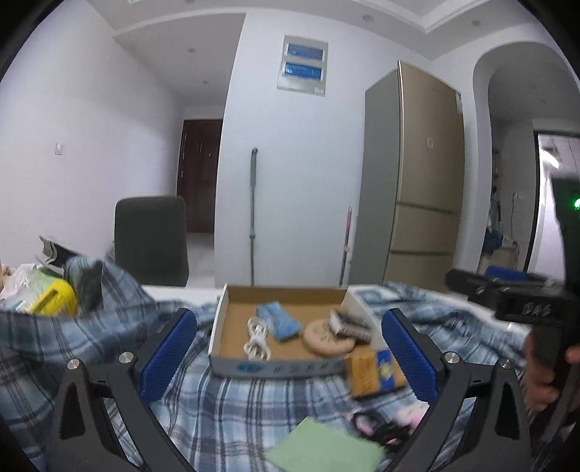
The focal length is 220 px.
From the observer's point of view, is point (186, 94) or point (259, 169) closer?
point (259, 169)

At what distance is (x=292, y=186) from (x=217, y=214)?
52.2 cm

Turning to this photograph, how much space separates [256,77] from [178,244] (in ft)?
3.89

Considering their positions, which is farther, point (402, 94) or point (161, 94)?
point (161, 94)

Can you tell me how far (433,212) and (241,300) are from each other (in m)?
1.12

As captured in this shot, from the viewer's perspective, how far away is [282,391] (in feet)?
0.75

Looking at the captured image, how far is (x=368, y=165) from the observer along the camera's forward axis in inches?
52.75

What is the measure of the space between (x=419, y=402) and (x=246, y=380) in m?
0.23

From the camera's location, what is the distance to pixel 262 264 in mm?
1512

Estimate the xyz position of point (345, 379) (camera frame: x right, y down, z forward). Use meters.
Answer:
(0.073, 0.178, 0.248)

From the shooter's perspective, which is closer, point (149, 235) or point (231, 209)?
point (149, 235)

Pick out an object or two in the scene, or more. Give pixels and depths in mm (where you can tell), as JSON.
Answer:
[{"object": "green sheet", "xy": [326, 448]}, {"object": "box", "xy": [225, 323]}, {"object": "white cable", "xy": [257, 340]}, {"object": "round tan disc", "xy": [326, 340], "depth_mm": 309}, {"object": "blue pouch", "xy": [279, 321], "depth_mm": 331}]

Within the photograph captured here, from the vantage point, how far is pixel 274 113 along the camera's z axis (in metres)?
1.28

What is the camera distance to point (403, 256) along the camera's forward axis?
3.555 ft

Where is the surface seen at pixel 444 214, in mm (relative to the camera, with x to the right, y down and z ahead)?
(890, -174, 1054)

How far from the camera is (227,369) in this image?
0.23m

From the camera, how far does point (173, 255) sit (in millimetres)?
1005

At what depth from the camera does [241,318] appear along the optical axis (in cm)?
36.7
